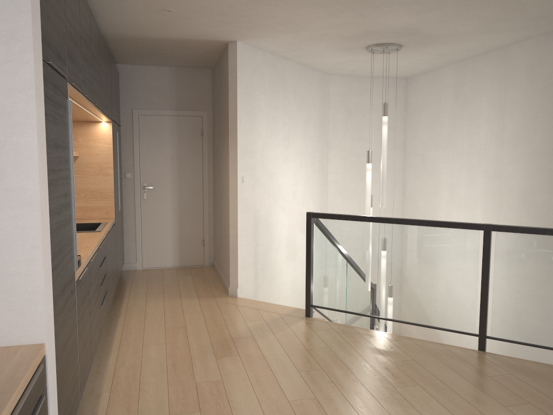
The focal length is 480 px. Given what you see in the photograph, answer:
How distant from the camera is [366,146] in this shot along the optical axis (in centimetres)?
710

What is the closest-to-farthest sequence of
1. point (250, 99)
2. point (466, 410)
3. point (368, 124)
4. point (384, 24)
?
point (466, 410)
point (384, 24)
point (250, 99)
point (368, 124)

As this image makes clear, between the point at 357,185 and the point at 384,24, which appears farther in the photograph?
the point at 357,185

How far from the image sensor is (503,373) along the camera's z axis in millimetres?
3361

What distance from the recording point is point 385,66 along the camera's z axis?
20.4ft

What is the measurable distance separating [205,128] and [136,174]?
111 cm

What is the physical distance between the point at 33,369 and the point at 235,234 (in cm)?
345

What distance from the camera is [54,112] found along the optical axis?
7.18 feet

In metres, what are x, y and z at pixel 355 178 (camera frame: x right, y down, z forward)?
(1.17, -0.44, 7.11)

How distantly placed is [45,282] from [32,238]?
7.5 inches

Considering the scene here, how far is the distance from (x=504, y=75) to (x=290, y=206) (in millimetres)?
2827

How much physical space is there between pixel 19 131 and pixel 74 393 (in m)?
1.47

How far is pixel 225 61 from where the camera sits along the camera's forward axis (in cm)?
522

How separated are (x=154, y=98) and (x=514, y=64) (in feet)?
14.1

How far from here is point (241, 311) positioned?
15.5ft

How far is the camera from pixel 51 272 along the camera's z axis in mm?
2049

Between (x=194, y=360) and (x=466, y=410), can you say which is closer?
(x=466, y=410)

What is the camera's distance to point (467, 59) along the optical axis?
5.75 metres

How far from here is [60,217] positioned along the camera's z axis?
7.45 ft

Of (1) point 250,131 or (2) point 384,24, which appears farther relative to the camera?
(1) point 250,131

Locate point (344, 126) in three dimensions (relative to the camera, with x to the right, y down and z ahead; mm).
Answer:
(988, -1185, 6980)

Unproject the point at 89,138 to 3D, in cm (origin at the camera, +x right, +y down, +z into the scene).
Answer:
(-196, -72, 502)

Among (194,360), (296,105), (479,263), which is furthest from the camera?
(296,105)
